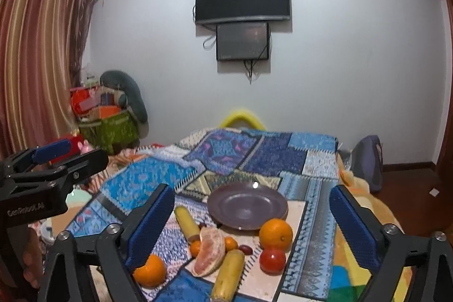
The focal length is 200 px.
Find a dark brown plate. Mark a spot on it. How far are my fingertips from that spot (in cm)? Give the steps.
Where the fingertips would meet: pixel (251, 188), depth ≈ 12.9 cm
Dark brown plate: pixel (243, 206), depth ≈ 47.2 cm
Forward = object depth − fingertip depth = 47.2 − 12.9 = 34.3 cm
Right of the fingertips ≈ -1.9 cm
Down from the fingertips ≈ 14.1 cm
Distance = √(forward² + right² + down²) = √(34.3² + (-1.9)² + 14.1²) = 37.1 cm
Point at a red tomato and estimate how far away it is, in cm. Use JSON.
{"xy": [271, 260], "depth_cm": 29.0}
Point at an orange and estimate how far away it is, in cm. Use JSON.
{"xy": [275, 233], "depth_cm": 33.4}
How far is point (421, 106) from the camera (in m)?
1.367
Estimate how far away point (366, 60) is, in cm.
133.1
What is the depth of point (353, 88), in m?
1.420
